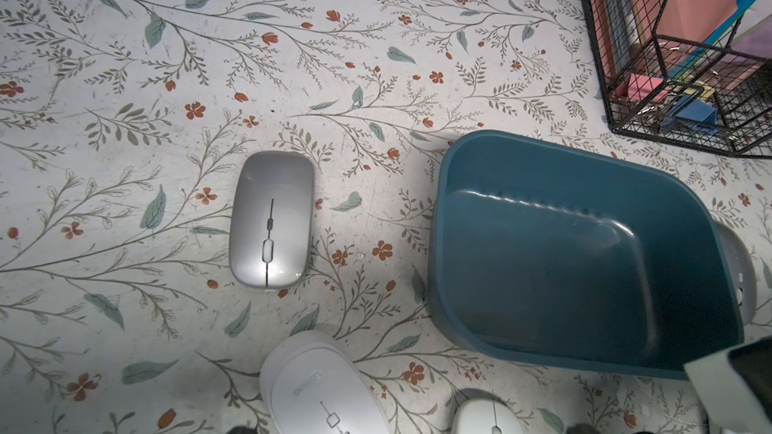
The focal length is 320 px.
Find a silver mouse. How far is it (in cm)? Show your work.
Location: (271, 210)
Endpoints: (266, 288), (275, 151)
Span in pixels = √((275 − 266)² + (288 − 151)²) = 137 px
Physical span ≈ 10.4 cm
Depth = focal length × physical span / span in pixels = 320 × 10.4 / 137 = 24.3 cm
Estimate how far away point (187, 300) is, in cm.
22.9
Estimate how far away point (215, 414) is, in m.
0.211
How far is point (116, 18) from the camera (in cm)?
29.0
